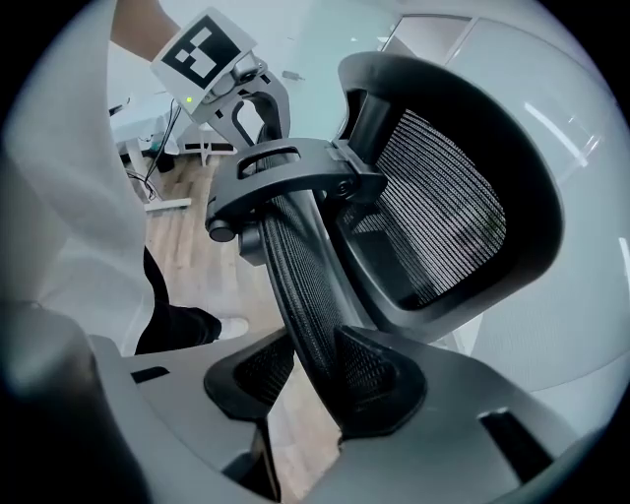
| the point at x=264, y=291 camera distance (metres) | 0.882 |
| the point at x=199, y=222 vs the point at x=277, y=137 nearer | point at x=277, y=137 |
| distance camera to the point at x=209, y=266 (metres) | 0.819 |
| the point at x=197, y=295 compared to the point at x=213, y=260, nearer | point at x=197, y=295 |
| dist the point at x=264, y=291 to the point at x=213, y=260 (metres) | 0.394 |
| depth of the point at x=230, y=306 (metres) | 0.764 |
